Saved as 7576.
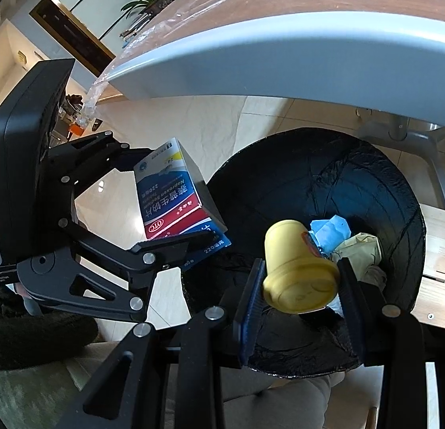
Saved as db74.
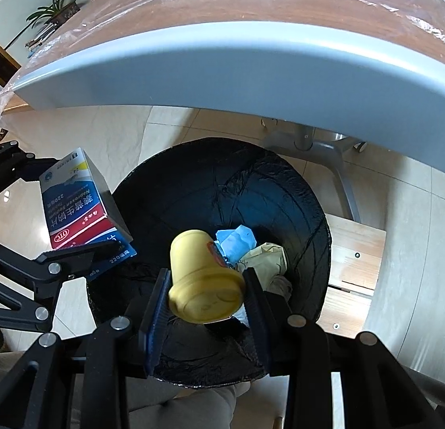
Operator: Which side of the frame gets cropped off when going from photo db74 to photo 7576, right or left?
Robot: Right.
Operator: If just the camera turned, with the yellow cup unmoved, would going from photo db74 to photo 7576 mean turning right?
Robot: No.
